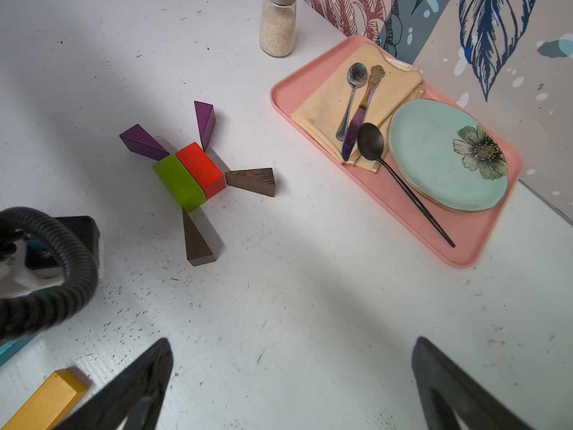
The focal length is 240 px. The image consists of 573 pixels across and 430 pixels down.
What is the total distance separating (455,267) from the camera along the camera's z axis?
31.4 centimetres

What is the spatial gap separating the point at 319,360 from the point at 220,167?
254mm

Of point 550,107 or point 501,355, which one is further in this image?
point 550,107

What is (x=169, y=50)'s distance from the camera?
0.408 m

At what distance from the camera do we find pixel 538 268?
1.108 feet

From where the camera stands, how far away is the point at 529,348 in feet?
0.962

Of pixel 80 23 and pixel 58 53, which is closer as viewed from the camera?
pixel 58 53

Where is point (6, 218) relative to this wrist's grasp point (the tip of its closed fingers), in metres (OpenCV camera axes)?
(-0.138, -0.048, 0.024)

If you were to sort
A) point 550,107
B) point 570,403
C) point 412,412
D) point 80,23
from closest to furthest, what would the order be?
point 412,412, point 570,403, point 550,107, point 80,23

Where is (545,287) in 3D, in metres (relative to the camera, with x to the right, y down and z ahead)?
(0.364, 0.095, 0.329)

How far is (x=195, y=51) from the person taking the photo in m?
0.415

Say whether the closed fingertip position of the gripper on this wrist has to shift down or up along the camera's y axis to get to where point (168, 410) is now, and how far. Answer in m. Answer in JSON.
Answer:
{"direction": "down", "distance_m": 0.120}

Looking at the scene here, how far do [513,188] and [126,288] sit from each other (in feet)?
1.829

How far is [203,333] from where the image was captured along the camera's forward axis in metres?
0.257

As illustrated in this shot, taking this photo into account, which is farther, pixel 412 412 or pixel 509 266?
pixel 509 266

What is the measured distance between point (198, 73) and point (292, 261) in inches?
12.72

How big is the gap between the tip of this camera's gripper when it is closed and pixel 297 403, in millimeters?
194

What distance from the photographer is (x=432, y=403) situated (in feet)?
0.271

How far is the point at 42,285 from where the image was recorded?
156 millimetres

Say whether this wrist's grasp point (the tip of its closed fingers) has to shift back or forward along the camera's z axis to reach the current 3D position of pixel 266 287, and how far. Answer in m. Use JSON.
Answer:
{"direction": "forward", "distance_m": 0.187}

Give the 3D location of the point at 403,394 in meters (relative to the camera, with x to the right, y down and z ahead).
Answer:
(0.127, 0.180, 0.258)

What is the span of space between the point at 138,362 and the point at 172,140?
0.317m

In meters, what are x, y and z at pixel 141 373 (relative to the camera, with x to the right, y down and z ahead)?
(-0.046, 0.047, 0.078)

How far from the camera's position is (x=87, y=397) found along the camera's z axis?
225 mm

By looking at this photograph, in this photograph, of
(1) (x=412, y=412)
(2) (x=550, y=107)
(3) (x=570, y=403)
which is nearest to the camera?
(1) (x=412, y=412)

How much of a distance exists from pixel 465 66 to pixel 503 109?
0.092 m

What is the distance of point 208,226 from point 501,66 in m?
0.498
